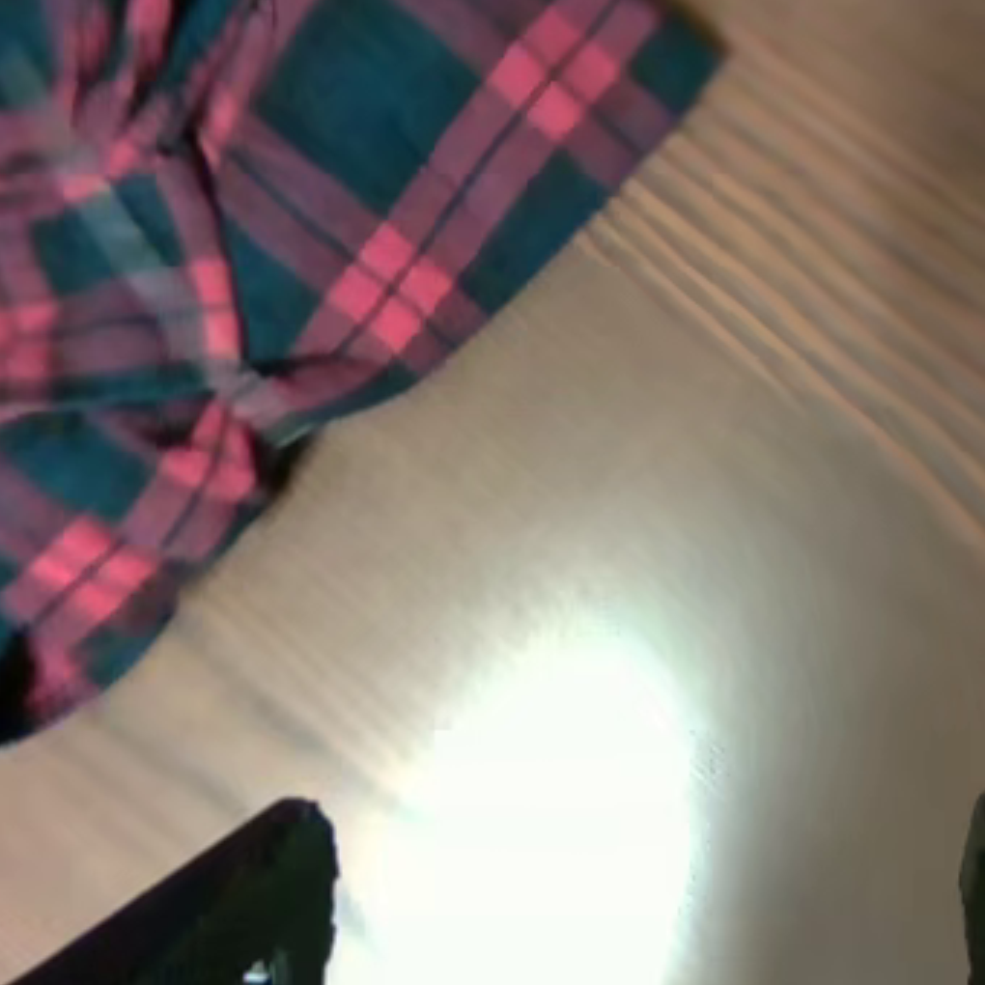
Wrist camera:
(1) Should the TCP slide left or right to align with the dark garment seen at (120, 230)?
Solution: left
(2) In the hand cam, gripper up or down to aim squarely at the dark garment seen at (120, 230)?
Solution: up
